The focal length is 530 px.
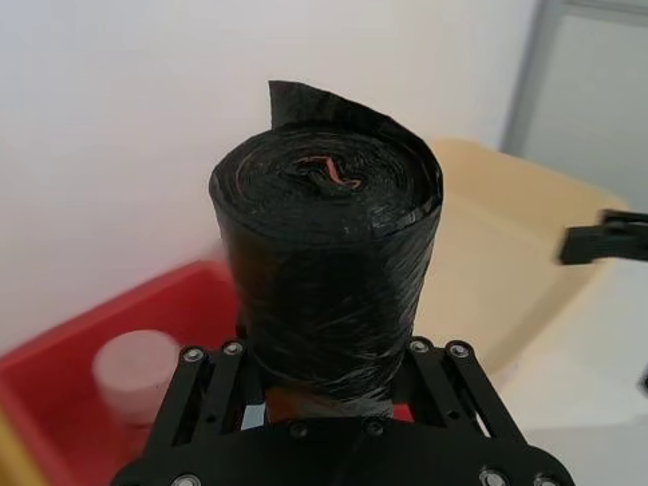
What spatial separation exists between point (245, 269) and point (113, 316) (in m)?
0.292

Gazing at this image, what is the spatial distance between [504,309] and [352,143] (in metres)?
0.470

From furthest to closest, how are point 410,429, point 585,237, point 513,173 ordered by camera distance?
point 513,173
point 585,237
point 410,429

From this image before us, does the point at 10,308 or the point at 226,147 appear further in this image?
the point at 226,147

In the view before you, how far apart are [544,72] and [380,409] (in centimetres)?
78.3

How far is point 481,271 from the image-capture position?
60.6 centimetres

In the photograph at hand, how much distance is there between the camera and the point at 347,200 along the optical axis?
4.36 inches

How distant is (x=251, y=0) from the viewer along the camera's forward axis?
0.389 meters

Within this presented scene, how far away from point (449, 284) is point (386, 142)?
481mm

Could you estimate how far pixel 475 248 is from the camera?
2.109 ft

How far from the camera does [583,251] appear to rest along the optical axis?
0.253 metres

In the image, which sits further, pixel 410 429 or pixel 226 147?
pixel 226 147

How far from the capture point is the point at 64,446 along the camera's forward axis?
0.352 meters

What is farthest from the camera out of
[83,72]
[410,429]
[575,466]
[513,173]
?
[513,173]

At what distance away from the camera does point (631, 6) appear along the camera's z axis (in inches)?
27.69

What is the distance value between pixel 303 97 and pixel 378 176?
0.102 feet

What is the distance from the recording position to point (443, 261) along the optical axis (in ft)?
2.026

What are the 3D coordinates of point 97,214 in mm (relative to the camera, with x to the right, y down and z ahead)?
(-151, -19, 345)

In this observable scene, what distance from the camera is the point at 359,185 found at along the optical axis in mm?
115

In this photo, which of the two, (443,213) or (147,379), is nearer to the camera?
(147,379)

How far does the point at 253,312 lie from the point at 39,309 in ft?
0.880

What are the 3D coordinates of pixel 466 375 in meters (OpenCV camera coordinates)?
(0.040, 0.037, 0.147)

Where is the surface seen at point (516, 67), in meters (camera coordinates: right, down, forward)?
(0.290, -0.264, 0.811)
